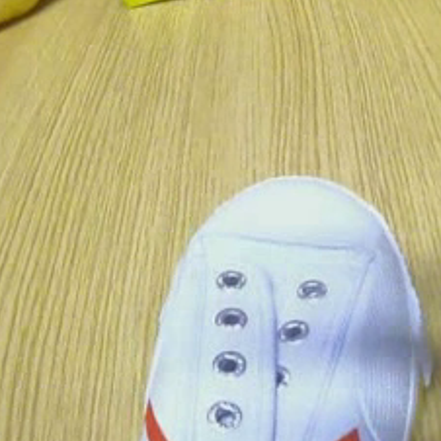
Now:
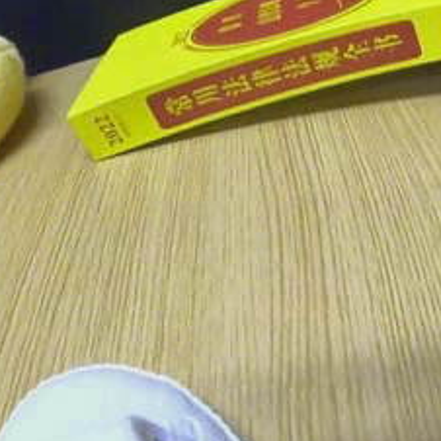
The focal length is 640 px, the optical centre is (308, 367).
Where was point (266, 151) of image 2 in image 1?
[274, 7]
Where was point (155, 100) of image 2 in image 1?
out of view
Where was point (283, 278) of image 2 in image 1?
[280, 97]
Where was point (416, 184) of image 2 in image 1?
[391, 41]
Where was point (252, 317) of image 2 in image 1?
[254, 121]
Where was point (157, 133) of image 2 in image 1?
out of view
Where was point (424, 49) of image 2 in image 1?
out of view
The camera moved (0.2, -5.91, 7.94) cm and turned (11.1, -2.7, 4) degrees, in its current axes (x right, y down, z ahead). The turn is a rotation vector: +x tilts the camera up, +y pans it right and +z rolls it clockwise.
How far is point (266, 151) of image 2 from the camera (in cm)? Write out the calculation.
Match in image 1: (274, 7)
Lens distortion: too large to triangulate
Depth ≈ 33.3 cm
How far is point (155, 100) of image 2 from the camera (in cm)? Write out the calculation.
Match in image 1: out of view, so can't triangulate
Depth ≈ 33.6 cm
